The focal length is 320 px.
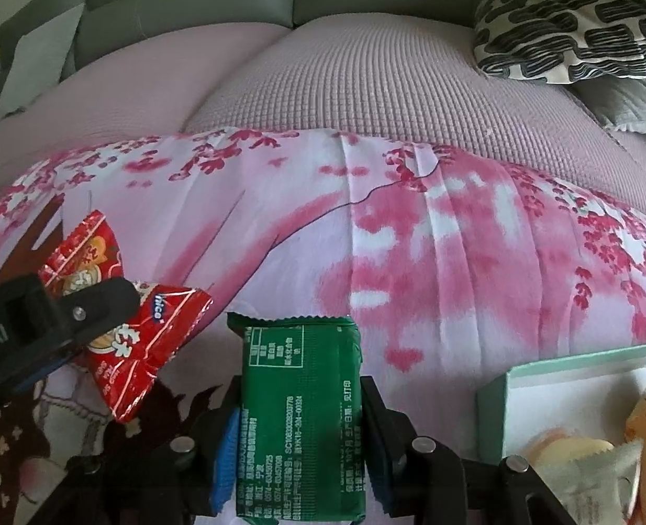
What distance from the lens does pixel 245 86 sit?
1.076 feet

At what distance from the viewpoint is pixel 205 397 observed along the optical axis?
0.132 metres

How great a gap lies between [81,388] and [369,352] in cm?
15.8

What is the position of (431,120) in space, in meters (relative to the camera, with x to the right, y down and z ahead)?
(0.098, -0.130, 0.260)

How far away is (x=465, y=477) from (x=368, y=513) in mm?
62

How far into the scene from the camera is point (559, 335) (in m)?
0.139

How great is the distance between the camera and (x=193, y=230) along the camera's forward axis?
188mm

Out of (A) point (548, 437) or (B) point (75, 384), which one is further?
(B) point (75, 384)

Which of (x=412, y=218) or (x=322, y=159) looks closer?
(x=412, y=218)

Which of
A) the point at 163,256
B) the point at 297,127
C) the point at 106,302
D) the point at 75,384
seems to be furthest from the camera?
the point at 297,127

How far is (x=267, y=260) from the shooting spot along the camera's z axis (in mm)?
172

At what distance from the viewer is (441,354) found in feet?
0.458

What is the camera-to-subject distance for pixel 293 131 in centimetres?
25.2

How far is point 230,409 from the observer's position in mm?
87

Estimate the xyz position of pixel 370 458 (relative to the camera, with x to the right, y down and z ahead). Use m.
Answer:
(0.015, 0.055, 0.079)

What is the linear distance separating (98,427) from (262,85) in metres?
0.349

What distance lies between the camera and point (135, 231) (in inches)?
7.51

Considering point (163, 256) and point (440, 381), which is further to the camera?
point (163, 256)

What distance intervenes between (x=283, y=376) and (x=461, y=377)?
0.284ft

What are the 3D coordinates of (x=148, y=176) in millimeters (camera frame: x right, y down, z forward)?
(-138, -73, 226)

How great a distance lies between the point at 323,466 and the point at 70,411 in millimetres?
148

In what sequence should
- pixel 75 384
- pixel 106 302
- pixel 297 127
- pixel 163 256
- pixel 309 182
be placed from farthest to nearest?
pixel 297 127 > pixel 309 182 > pixel 163 256 > pixel 75 384 > pixel 106 302

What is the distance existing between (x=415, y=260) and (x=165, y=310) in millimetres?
126
